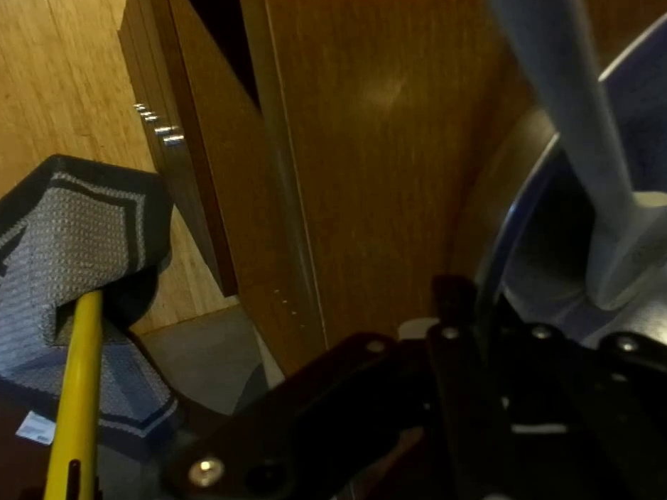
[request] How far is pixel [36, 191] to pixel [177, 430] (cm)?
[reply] about 88.9 cm
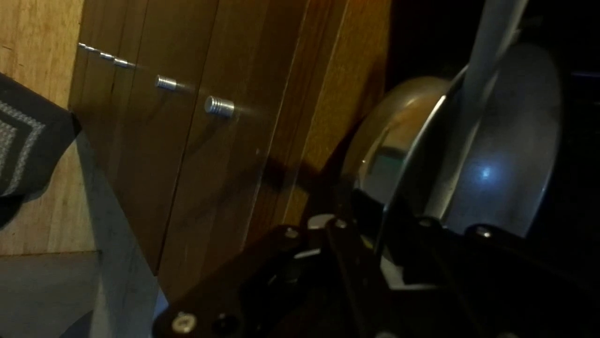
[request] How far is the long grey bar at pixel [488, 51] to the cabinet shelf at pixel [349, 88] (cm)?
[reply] about 10.3 cm
